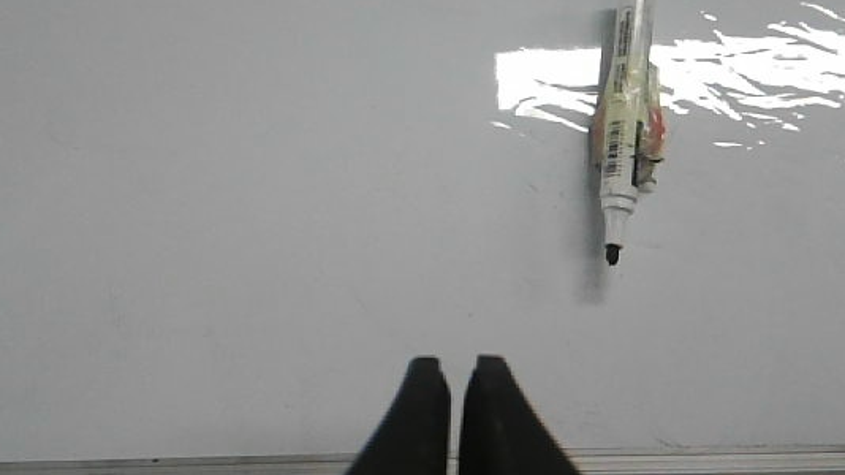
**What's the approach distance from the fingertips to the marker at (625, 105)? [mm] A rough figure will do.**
Around 202 mm forward.

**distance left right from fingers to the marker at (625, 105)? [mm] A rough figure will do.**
Maybe 70 mm to the right.

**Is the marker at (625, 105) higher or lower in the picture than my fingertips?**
The marker at (625, 105) is higher in the picture.

